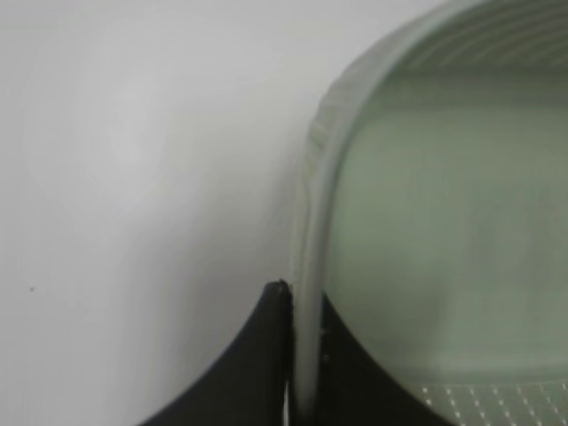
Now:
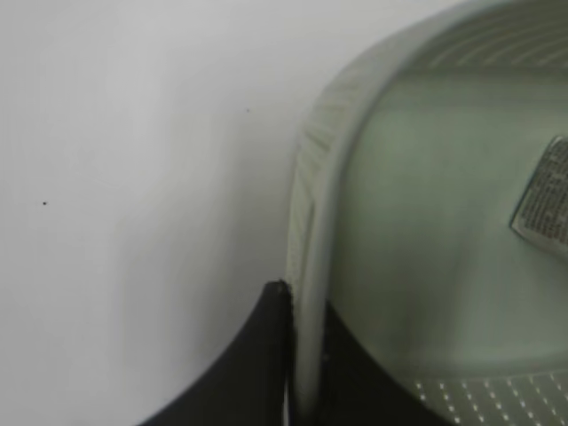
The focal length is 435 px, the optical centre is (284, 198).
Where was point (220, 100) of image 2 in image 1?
[186, 197]
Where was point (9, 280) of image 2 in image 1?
[7, 341]
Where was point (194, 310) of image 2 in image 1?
[160, 364]
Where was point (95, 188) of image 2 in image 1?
[84, 265]
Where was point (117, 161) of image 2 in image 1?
[103, 244]
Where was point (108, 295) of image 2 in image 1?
[89, 353]
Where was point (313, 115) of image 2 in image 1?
[258, 208]
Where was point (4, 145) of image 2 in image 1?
[14, 232]
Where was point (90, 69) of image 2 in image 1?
[86, 175]
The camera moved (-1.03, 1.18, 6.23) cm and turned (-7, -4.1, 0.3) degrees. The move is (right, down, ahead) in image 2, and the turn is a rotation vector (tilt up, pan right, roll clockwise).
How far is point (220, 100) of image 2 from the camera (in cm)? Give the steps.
Match in image 1: (186, 197)
Lens distortion: small
Corrected for the turn = (186, 197) rotated by (7, 4.1, -0.3) degrees = (218, 144)
Disparity in y = 144 - 100 = 44 px
Pixels from centre = 144 - 198 = -54 px
Depth = (focal length · move down - pixels from centre · move ahead) / disparity = (435 · 1.18 - (-54) · 6.23) / 44 = (513.3 - (-336.42)) / 44 = 849.72 / 44 = 19.3 cm
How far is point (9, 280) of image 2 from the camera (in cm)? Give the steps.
Match in image 1: (7, 341)
Lens distortion: small
Corrected for the turn = (7, 341) rotated by (7, 4.1, -0.3) degrees = (57, 281)
Disparity in x = 57 - 9 = 48 px
Pixels from centre = 57 - 284 = -227 px
Depth = (focal length · move right - pixels from centre · move ahead) / disparity = (435 · (-1.03) - (-227) · 6.23) / 48 = (-448.05 - (-1414.21)) / 48 = 966.16 / 48 = 20.1 cm
